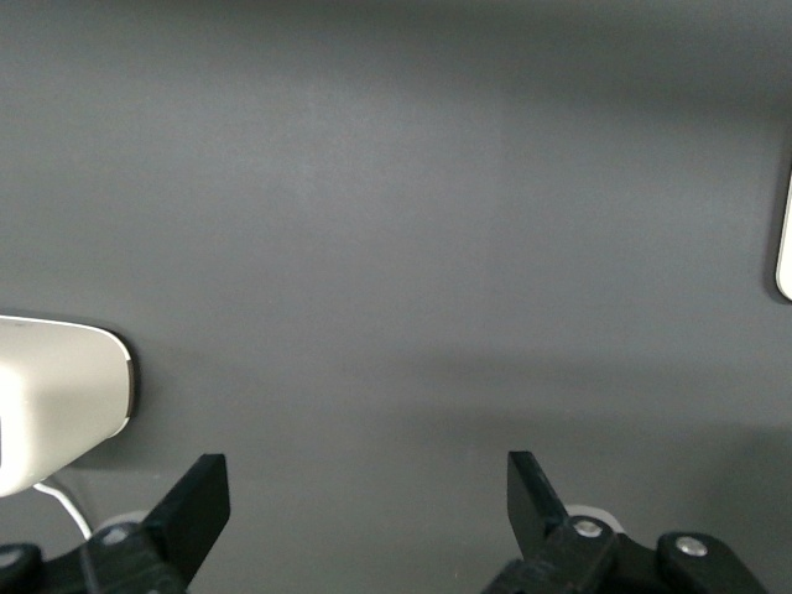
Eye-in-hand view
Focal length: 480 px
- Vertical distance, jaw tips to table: 38.5 cm
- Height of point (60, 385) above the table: 12.1 cm
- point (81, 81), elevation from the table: 0.0 cm
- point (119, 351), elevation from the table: 1.8 cm
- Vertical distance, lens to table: 53.8 cm
